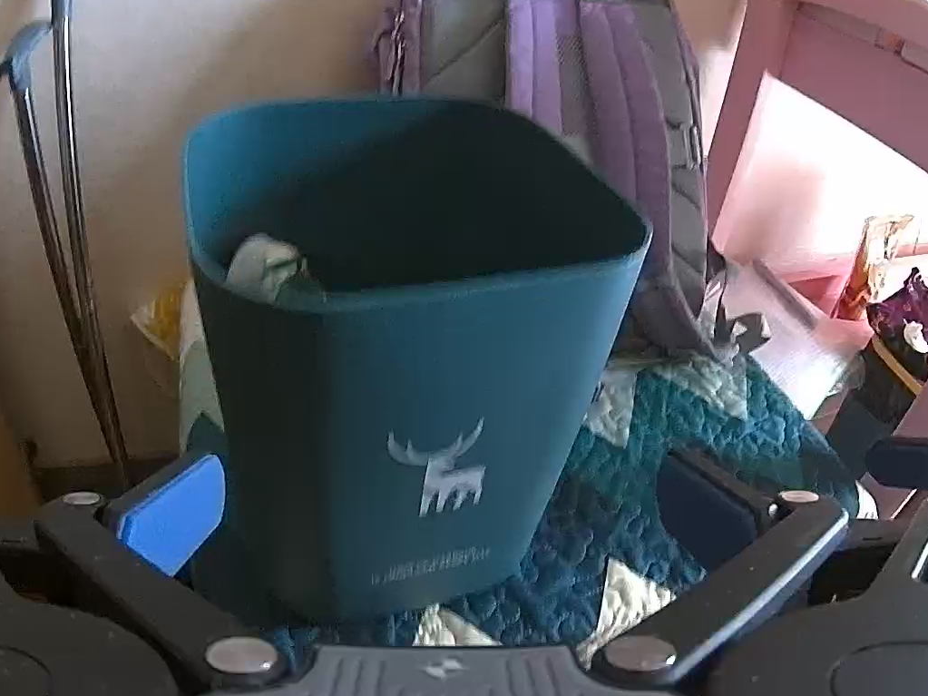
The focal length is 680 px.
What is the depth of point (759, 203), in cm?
99.1
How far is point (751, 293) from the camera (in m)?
0.975
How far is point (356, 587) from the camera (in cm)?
38.9
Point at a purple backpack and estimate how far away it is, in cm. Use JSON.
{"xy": [565, 77], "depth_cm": 61.0}
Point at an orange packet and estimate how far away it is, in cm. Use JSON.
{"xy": [880, 254], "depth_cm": 98.6}
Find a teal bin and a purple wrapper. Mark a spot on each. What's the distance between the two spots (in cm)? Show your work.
Teal bin: pixel (421, 323), depth ≈ 26.7 cm
Purple wrapper: pixel (912, 313), depth ≈ 92.6 cm
Offset in the image plane ≈ 78.4 cm
Depth offset = 92.6 − 26.7 = 65.9 cm
Straight-line distance = √(offset in the image plane² + depth offset²) = √(78.4² + 65.9²) = 102.4 cm
